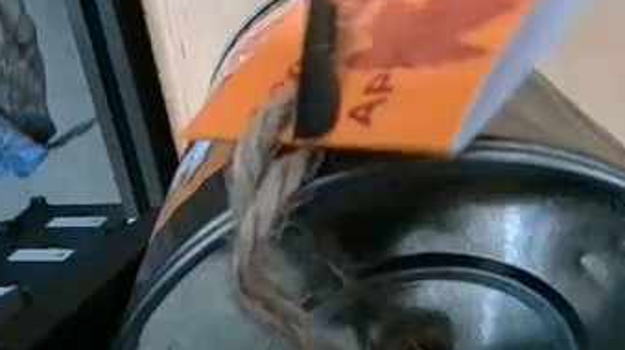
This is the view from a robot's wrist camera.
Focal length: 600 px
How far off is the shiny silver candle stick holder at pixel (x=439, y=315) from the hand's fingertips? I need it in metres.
Approximately 0.034 metres
